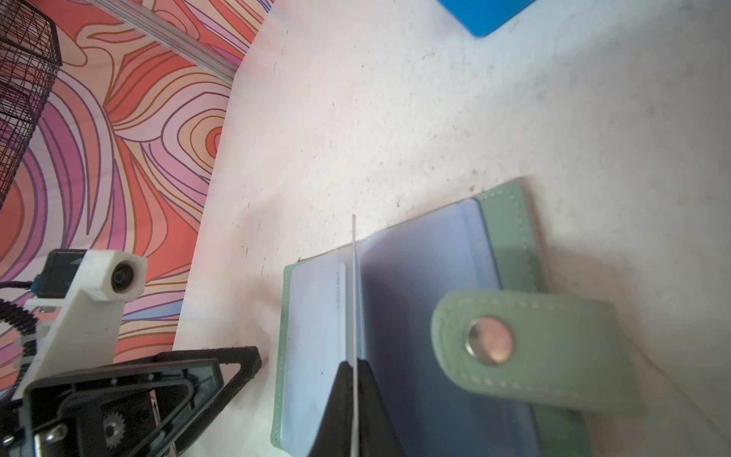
Of the two, the spot at (202,296) and the spot at (237,263), which is closest to the camera?
1. the spot at (237,263)
2. the spot at (202,296)
1.
which one is more distant the spot at (499,204) or the spot at (58,344)
1. the spot at (499,204)
2. the spot at (58,344)
2.
The spot at (499,204) from the spot at (58,344), distance?
1. 4.3 inches
2. 45.0 inches
3. 9.5 inches
4. 20.6 inches
3.
what is distance of the spot at (609,26) to the camera
1. 5.3 inches
2. 1.9 inches
3. 9.0 inches
4. 3.2 inches
4.
Find the distance between the spot at (632,296) and the camera.
1. 4.1 inches
2. 2.6 inches
3. 10.6 inches
4. 6.6 inches
2.
Depth estimate for the spot at (89,29), please.
1. 70.6 inches
2. 130.1 inches
3. 20.8 inches
4. 38.3 inches
3.
Calculate the distance from the spot at (202,296) to the spot at (609,26).
1. 12.4 inches
2. 28.8 inches
3. 18.8 inches
3.
